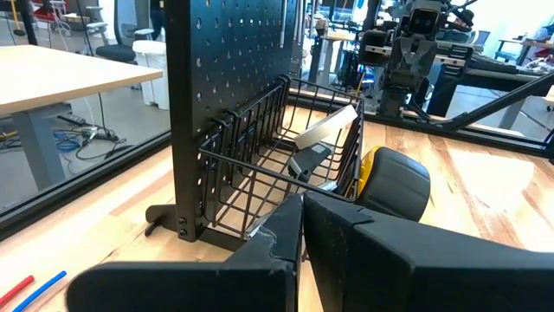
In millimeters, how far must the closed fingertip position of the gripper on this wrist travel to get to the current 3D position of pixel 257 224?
205

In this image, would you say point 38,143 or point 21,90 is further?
point 38,143

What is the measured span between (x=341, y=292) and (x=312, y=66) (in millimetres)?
2743

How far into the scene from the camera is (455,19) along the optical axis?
498mm

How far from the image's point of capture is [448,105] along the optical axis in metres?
1.134

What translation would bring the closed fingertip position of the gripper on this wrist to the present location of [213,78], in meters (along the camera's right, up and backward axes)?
(-0.065, 0.086, -0.124)

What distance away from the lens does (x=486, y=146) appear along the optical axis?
64.1 centimetres

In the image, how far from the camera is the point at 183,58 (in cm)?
19.6

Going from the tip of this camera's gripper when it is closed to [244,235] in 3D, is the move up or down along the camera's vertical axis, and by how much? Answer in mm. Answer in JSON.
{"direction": "down", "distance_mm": 59}

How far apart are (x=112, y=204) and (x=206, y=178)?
15.0cm

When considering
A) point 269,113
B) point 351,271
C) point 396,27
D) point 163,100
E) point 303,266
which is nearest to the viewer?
point 351,271

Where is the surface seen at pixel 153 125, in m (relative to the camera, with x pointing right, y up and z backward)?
(-1.203, 0.321, -2.678)

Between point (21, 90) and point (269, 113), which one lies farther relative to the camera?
point (21, 90)

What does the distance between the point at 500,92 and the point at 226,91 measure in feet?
4.181

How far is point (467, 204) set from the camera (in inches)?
16.45

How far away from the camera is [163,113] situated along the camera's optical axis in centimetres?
297.9

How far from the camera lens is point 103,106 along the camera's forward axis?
293.3cm

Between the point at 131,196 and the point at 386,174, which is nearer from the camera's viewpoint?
the point at 386,174

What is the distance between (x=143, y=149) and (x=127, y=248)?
190 millimetres

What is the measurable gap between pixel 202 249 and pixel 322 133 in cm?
21.6

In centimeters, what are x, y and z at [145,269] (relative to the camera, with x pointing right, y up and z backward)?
(-1.7, -1.4, -3.5)

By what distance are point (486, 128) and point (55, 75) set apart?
1284 millimetres

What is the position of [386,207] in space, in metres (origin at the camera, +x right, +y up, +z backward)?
(0.094, -0.043, -0.245)

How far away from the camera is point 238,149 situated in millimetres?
315

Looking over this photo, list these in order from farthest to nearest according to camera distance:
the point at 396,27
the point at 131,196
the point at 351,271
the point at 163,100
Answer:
the point at 163,100, the point at 396,27, the point at 131,196, the point at 351,271

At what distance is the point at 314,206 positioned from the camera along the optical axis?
0.302 ft

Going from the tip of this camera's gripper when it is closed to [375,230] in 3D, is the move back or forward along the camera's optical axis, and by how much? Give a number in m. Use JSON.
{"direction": "back", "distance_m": 0.052}
